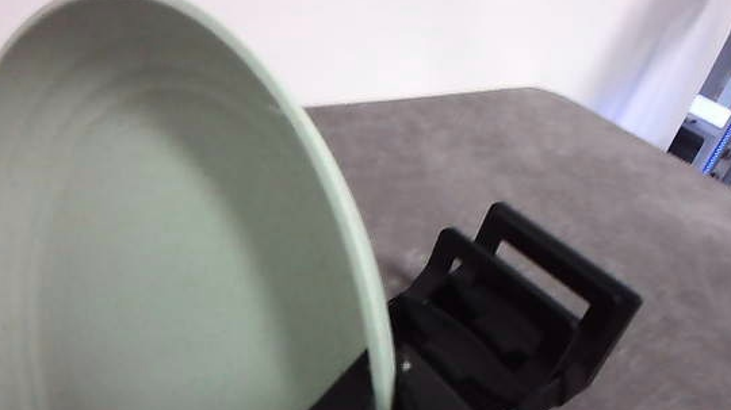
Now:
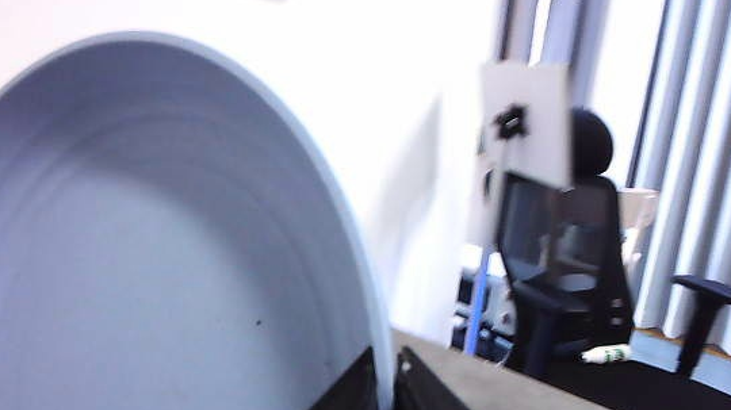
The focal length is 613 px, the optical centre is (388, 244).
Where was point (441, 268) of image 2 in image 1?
[675, 101]
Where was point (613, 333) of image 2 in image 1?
out of view
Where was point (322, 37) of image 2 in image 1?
out of view
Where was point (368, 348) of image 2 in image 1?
on the gripper
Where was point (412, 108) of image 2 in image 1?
out of view
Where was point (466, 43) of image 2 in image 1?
out of view
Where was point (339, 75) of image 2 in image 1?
out of view
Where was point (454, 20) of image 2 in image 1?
out of view
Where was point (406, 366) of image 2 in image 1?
on the gripper
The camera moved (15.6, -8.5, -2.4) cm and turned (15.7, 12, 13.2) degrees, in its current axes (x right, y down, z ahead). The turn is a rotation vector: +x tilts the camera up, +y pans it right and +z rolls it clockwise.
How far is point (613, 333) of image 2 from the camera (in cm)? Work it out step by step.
In image 1: out of view, so can't triangulate
Estimated depth ~ 181.7 cm
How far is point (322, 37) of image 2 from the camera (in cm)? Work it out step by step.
In image 1: out of view, so can't triangulate
Estimated depth ~ 97.0 cm
